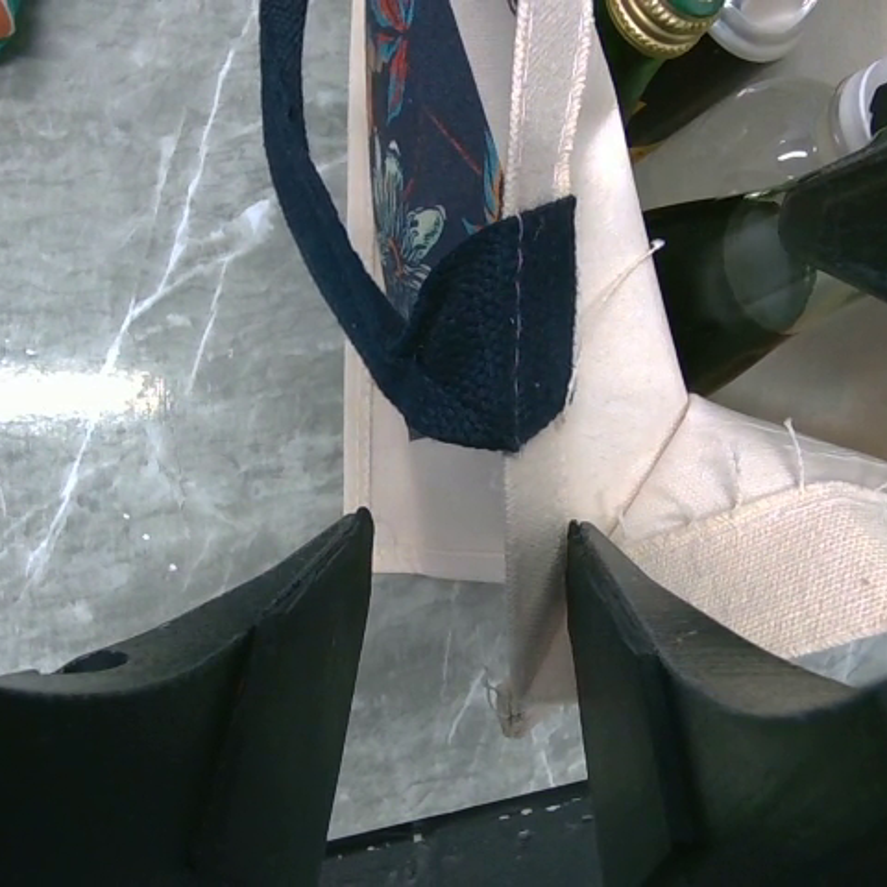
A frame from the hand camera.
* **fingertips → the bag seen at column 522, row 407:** 1.6 in.
